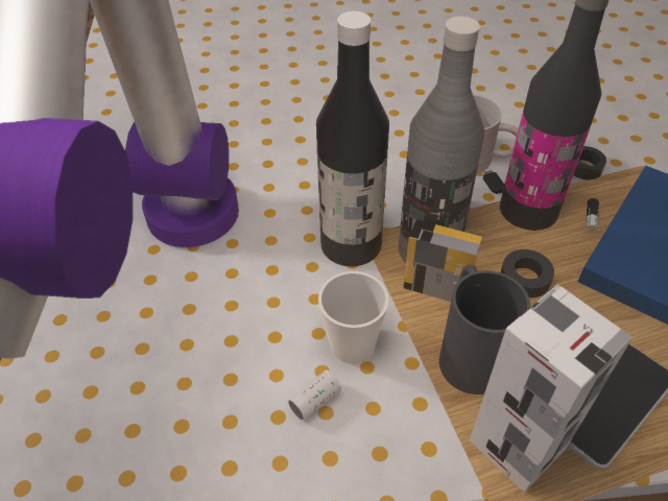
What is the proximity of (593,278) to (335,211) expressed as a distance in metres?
0.307

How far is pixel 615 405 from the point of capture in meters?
0.652

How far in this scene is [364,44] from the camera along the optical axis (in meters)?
0.592

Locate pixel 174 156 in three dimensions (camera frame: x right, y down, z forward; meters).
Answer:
(-0.176, -0.105, 0.723)

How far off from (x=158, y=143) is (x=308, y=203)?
22.6 cm

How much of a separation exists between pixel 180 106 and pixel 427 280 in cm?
32.8

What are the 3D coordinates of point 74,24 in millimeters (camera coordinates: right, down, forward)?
(-142, -124, 358)

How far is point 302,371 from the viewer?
69.3 cm

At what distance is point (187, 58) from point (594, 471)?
863 millimetres

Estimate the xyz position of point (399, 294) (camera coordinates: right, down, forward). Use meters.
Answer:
(0.076, 0.052, 0.757)

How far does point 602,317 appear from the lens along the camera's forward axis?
1.626ft

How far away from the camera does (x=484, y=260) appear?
2.592ft

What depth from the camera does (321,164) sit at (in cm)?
68.7

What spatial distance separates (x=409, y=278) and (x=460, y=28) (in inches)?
11.26

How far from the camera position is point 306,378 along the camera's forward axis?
68.7 centimetres

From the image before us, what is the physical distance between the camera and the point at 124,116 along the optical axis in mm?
987

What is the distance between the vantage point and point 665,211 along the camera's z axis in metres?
0.802
